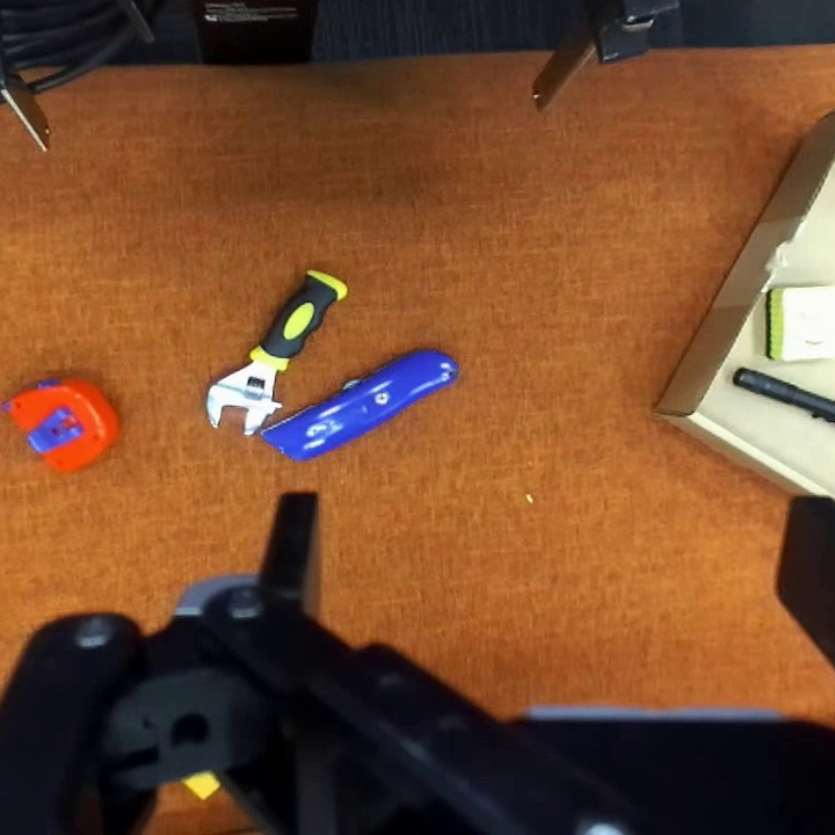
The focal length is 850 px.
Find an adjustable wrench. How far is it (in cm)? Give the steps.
Pixel: (245, 390)
Edges: (236, 407), (341, 282)
Size in the image = √((341 − 236)² + (407 − 282)²) = 163 px
Real size ≈ 10.8 cm
Distance = focal length × real size ÷ size in the image = 850 × 10.8 ÷ 163 = 56.3 cm
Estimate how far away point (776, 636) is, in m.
0.64
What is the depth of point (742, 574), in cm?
63.6
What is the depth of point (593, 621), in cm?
62.0
